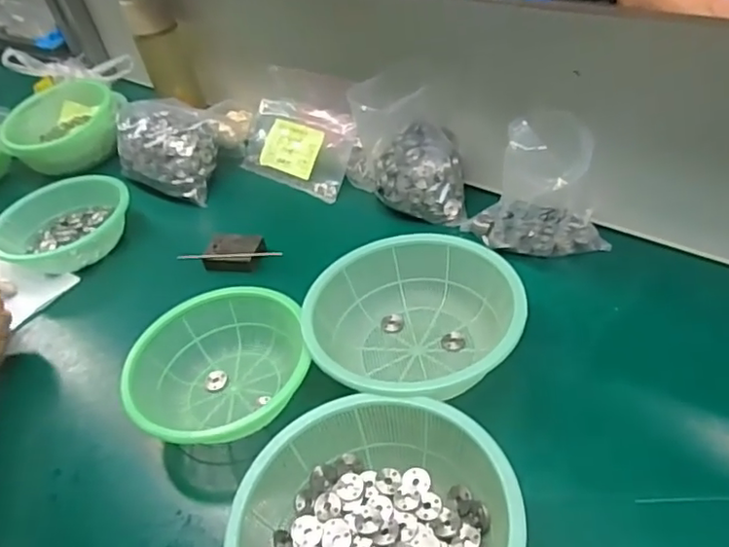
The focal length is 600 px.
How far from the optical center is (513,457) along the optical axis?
45.4 centimetres

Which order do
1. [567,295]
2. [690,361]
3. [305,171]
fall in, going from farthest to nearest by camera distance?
[305,171] > [567,295] > [690,361]

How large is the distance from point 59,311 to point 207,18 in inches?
19.31

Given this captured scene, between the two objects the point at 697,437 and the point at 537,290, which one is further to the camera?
the point at 537,290

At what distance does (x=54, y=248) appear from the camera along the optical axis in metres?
0.753

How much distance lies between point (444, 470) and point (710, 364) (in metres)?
0.245

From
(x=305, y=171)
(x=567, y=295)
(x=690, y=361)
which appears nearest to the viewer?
(x=690, y=361)

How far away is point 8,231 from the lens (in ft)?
2.533

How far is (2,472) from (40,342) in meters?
0.195

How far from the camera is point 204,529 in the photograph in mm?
463

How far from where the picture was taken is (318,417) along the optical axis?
1.447ft

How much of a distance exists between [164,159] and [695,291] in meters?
0.639

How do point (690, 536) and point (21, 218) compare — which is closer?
point (690, 536)

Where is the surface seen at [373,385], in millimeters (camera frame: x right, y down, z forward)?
(7, 87, 462)

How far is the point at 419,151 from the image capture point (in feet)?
2.218

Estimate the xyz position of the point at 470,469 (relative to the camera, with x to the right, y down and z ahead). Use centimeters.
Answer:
(7.6, 14.1, 42.8)

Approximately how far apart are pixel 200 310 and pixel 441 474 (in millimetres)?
288

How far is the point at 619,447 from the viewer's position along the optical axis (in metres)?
0.456

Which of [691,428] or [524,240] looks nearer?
[691,428]

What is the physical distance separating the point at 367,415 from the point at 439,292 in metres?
0.183

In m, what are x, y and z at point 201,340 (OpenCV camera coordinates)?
(-0.160, 0.065, 0.591)

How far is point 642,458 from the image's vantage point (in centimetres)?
44.5

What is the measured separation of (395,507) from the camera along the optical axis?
1.444 ft
